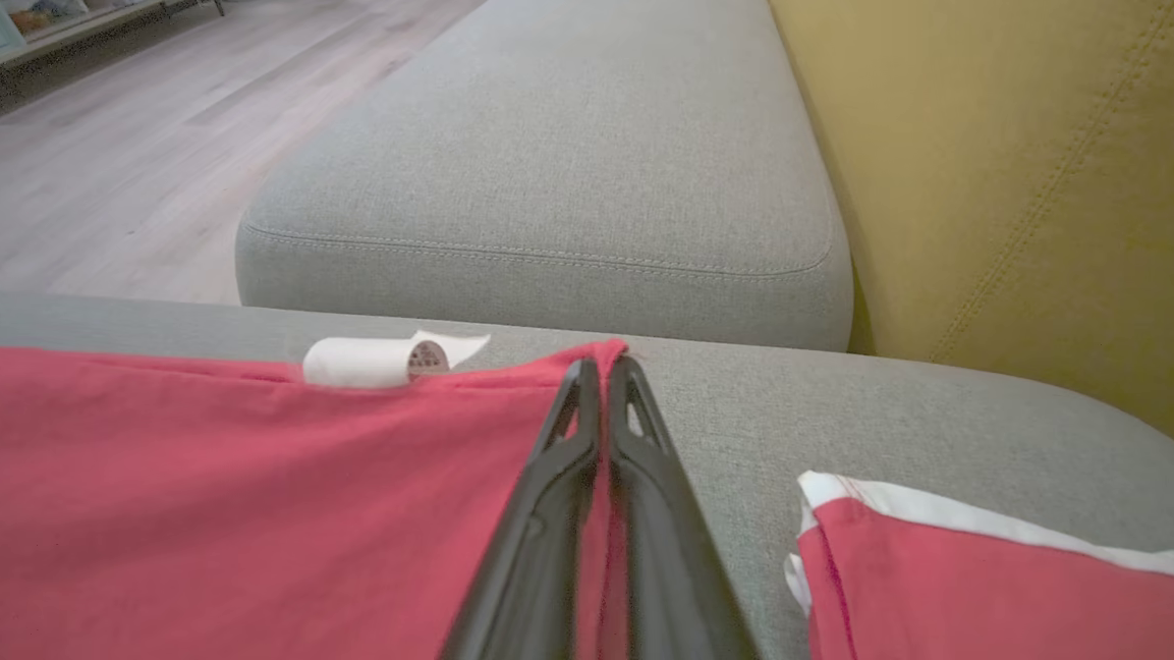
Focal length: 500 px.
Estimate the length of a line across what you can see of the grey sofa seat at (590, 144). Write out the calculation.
Physical size ≈ 48.5 cm
Edge pixels: (329, 125), (822, 162)
Size in pixels = √((822 − 329)² + (162 − 125)²) = 494 px
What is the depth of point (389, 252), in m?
0.40
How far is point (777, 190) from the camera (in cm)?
42.1
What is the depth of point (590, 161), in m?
0.43
